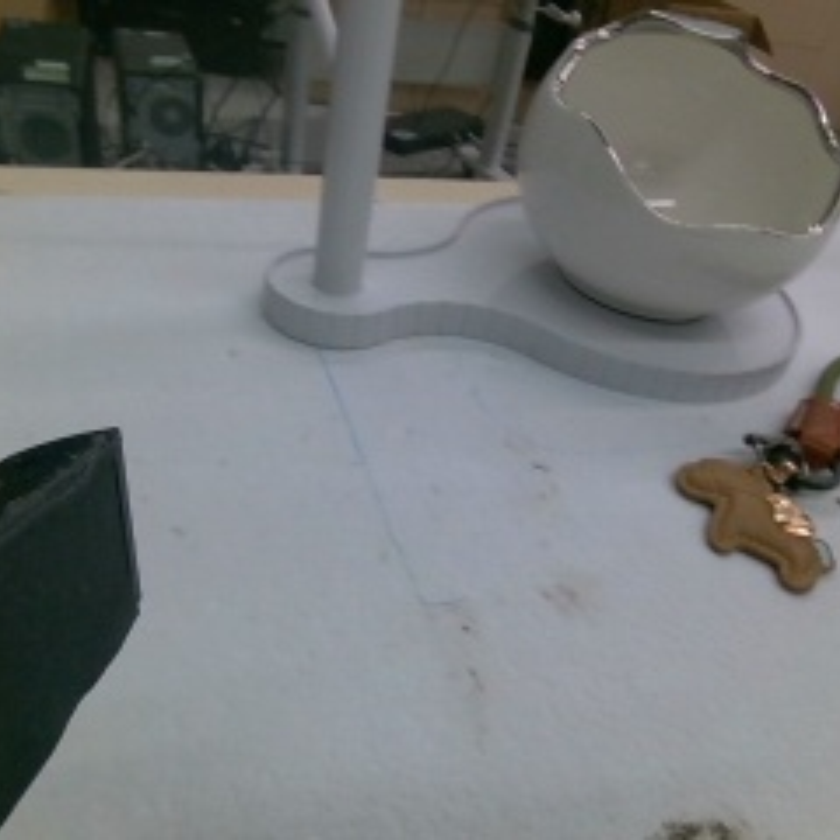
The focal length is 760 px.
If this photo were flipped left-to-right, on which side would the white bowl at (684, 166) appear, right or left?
Left
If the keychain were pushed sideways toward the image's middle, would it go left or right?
Left
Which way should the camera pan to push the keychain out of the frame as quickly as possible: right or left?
Left
